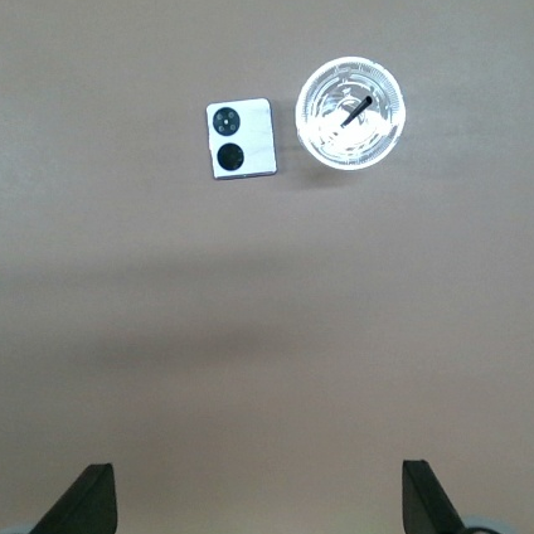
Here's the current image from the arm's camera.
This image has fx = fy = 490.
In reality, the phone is 7.4 cm wide.
